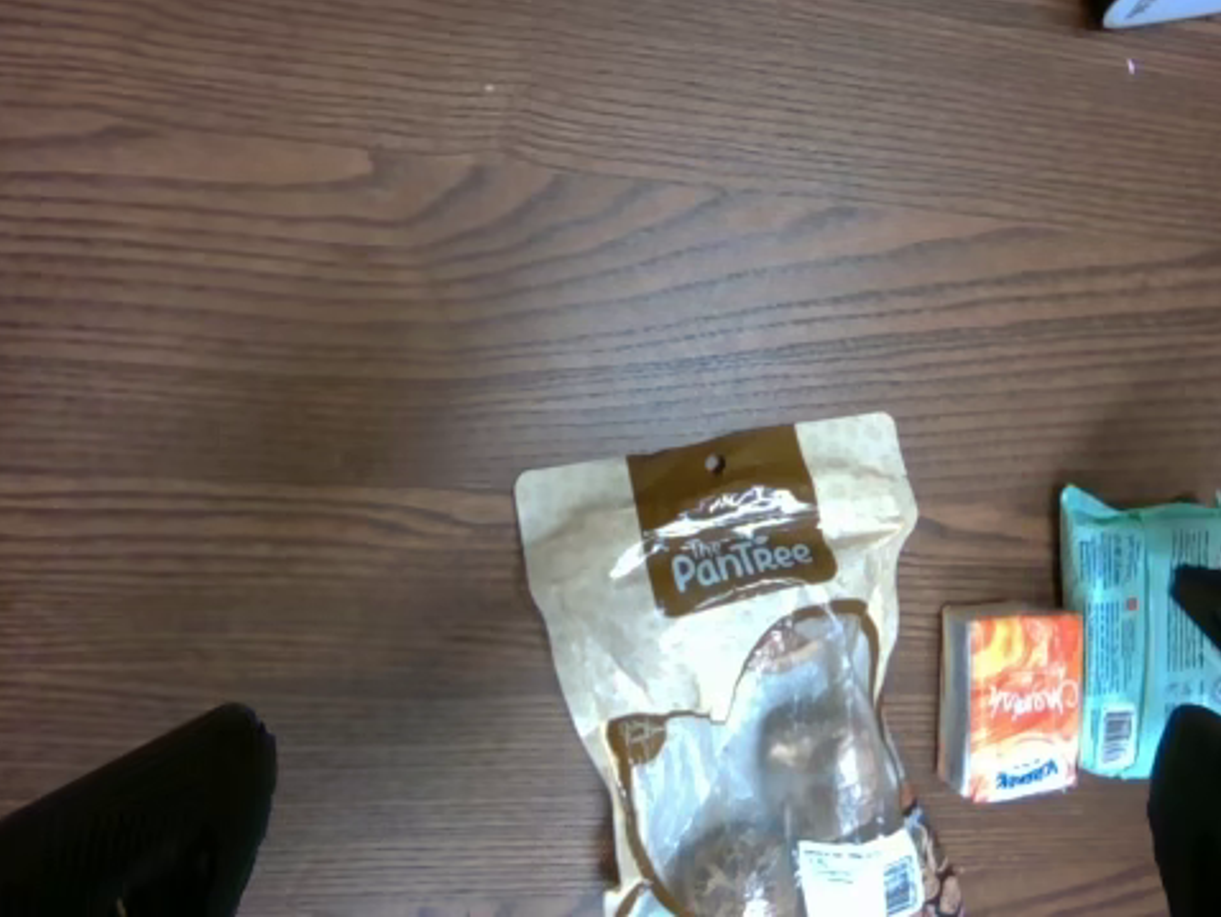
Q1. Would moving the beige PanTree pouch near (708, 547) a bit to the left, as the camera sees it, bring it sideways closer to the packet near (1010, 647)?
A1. no

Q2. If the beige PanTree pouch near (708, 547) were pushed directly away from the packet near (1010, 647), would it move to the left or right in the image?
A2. left

